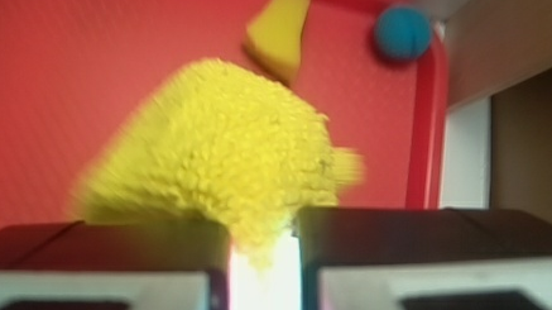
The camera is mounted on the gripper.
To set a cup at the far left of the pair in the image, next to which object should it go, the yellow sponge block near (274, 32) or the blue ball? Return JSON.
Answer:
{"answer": "the yellow sponge block"}
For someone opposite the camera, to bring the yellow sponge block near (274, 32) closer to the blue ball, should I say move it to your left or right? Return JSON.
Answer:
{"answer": "left"}
